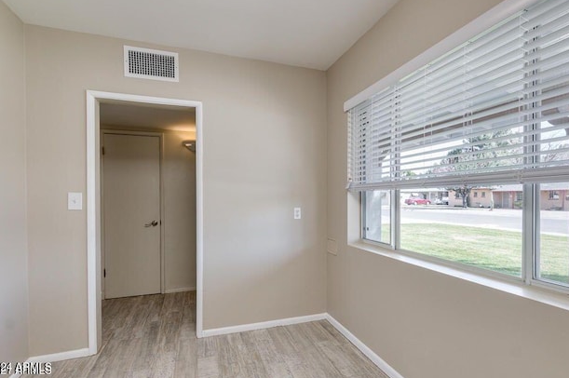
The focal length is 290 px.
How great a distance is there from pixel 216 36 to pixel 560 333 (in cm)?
271

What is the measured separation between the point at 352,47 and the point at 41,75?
8.18 feet

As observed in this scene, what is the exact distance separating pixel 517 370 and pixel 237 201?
2.14m

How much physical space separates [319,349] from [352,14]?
8.54ft

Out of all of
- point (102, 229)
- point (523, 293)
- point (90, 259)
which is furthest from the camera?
point (102, 229)

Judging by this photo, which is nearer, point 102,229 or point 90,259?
point 90,259

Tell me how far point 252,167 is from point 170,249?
203 centimetres

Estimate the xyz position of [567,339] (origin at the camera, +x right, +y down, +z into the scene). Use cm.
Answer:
(105, 56, 107)

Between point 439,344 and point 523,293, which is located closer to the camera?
point 523,293

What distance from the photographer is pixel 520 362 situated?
1233 millimetres

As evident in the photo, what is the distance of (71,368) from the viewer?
2.11 meters

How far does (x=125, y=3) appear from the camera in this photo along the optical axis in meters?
1.91

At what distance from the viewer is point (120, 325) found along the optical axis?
2818mm

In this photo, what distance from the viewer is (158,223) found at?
12.7 feet

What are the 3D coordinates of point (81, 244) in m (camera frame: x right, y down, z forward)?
(-1.60, 0.44, 2.26)

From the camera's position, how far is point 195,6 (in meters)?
1.95

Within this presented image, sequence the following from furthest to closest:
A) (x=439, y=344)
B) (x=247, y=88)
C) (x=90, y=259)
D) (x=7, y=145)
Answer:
(x=247, y=88) > (x=90, y=259) > (x=7, y=145) > (x=439, y=344)

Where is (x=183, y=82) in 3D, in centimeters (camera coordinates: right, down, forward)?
(-89, -94, 252)

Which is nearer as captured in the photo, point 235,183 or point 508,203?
point 508,203

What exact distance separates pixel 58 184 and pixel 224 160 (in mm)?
1295

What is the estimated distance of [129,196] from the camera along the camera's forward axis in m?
3.75

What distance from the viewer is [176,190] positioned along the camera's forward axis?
12.9ft

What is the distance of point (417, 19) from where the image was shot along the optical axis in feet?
5.84
